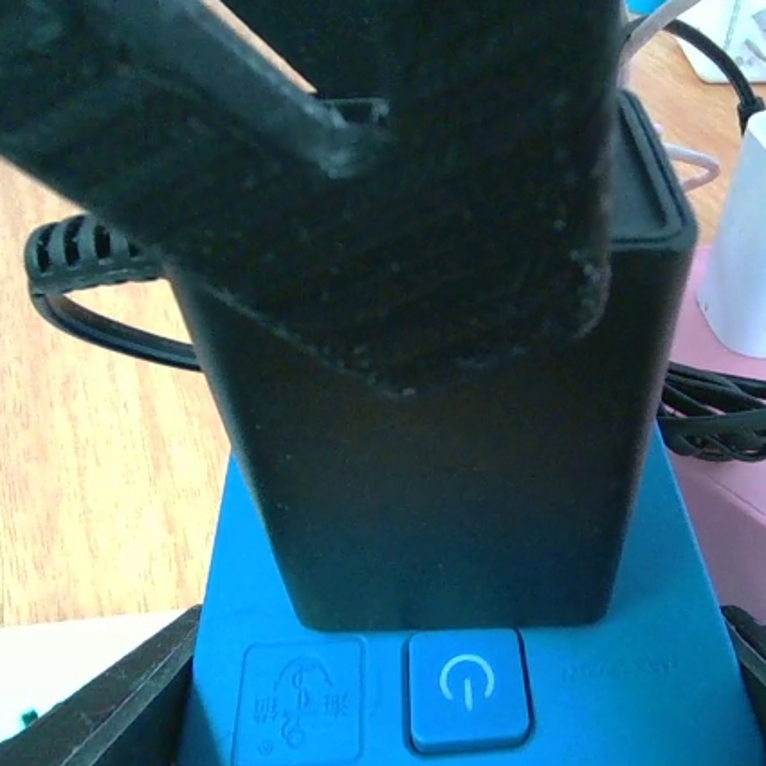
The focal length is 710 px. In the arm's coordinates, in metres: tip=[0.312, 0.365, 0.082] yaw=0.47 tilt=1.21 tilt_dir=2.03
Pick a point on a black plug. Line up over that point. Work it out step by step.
Black plug: at (451, 438)
Spot straight below the gripper: (466, 647)
Offset right in the image ≈ -0.002 m
Offset up in the image ≈ -0.004 m
Image right, in the arm's axes = (cos(yaw), sin(yaw)) = (cos(0.47), sin(0.47)) = (0.892, 0.453)
Image up, in the arm's axes = (-sin(yaw), cos(yaw)) = (-0.453, 0.892)
Move = offset right * image right + offset up * image up = -0.002 * (0.892, 0.453) + (-0.004) * (-0.453, 0.892) = (0.000, -0.004) m
New position = tip + move = (0.312, 0.365) + (0.000, -0.004) = (0.312, 0.361) m
Distance to move = sqrt(0.000^2 + (-0.004)^2) = 0.004 m
Lined up already (within 0.02 m)? 0.004 < 0.02, so yes
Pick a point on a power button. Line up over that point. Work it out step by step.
Power button: at (467, 687)
Spot straight below the gripper: (466, 647)
Offset right in the image ≈ 0.000 m
Offset up in the image ≈ -0.013 m
Image right, in the arm's axes = (cos(yaw), sin(yaw)) = (cos(0.47), sin(0.47)) = (0.892, 0.453)
Image up, in the arm's axes = (-sin(yaw), cos(yaw)) = (-0.453, 0.892)
Move = offset right * image right + offset up * image up = 0.000 * (0.892, 0.453) + (-0.013) * (-0.453, 0.892) = (0.006, -0.012) m
New position = tip + move = (0.312, 0.365) + (0.006, -0.012) = (0.318, 0.353) m
Distance to move = sqrt(0.006^2 + (-0.012)^2) = 0.013 m
Lined up already (within 0.02 m)? 0.013 < 0.02, so yes
